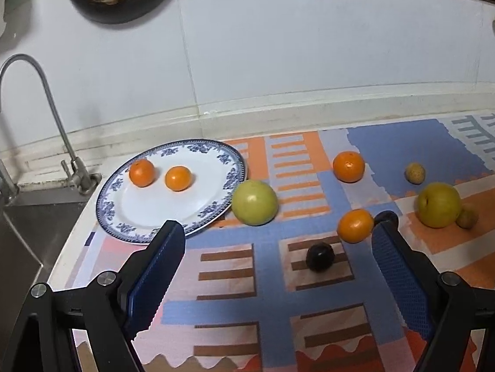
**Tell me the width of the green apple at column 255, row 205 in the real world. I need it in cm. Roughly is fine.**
Somewhere near 5 centimetres.

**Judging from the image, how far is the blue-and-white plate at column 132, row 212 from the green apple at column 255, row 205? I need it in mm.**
Approximately 173 millimetres.

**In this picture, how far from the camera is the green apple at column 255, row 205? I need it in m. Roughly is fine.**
Approximately 0.26 metres.

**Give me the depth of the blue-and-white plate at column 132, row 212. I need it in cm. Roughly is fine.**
Approximately 30 centimetres.

